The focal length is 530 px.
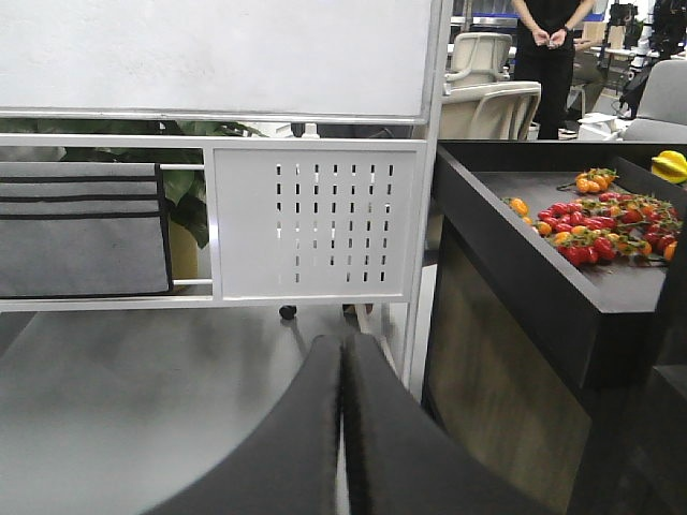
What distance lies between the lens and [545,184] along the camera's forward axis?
3.791ft

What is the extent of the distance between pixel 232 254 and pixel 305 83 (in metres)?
0.40

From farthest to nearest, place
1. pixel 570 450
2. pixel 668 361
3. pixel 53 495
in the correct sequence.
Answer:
pixel 53 495 → pixel 570 450 → pixel 668 361

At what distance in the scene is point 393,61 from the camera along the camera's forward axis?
3.371 ft

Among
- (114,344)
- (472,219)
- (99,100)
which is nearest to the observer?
(472,219)

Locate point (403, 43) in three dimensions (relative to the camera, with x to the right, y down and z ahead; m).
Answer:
(0.118, -0.377, 1.016)

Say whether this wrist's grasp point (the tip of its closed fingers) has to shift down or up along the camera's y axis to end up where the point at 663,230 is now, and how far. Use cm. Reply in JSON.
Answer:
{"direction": "up", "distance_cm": 4.9}

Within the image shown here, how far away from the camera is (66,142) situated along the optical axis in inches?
39.84

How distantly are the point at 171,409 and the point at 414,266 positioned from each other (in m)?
0.80

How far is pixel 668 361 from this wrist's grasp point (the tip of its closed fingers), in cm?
51.0

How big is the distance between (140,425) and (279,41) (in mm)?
1037

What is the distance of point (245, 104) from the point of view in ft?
3.37

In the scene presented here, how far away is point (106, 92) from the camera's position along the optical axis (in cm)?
99.2

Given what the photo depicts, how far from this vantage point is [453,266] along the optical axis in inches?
44.98

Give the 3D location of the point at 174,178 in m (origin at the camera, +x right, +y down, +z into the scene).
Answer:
(-0.487, -0.183, 1.559)

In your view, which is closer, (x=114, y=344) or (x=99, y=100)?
(x=99, y=100)

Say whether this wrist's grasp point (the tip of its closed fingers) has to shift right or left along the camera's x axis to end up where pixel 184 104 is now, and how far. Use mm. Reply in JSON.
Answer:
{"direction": "left", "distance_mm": 299}

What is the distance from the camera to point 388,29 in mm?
1004

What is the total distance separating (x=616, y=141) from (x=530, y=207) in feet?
1.29

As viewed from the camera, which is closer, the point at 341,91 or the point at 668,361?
the point at 668,361

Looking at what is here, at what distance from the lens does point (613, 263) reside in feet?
2.74

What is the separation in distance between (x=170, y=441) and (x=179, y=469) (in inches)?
4.00

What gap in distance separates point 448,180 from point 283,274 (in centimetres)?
42.0

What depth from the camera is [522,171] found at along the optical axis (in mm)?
1236

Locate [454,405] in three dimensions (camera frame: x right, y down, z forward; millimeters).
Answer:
(249, 361, 1171)

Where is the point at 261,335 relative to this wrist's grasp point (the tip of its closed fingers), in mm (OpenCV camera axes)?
(-271, 291, 1687)
